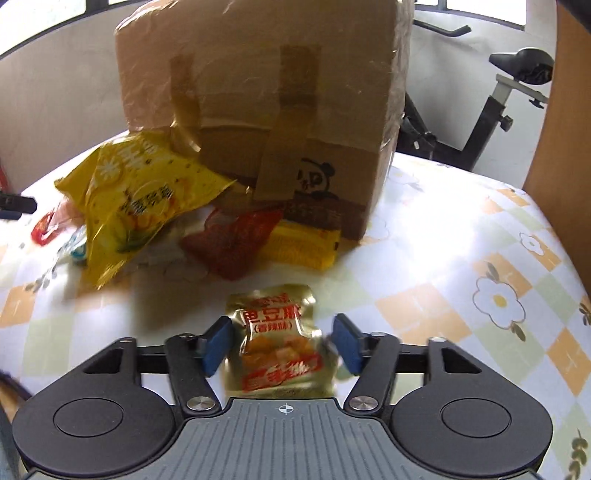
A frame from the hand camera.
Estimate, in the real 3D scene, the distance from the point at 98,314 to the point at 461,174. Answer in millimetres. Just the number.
509
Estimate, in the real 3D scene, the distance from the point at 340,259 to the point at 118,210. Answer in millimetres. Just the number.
169
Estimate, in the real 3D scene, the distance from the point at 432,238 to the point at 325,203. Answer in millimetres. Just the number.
112
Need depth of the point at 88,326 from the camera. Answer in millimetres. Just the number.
163
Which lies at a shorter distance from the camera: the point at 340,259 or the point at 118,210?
point at 118,210
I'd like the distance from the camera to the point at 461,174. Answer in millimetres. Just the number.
368
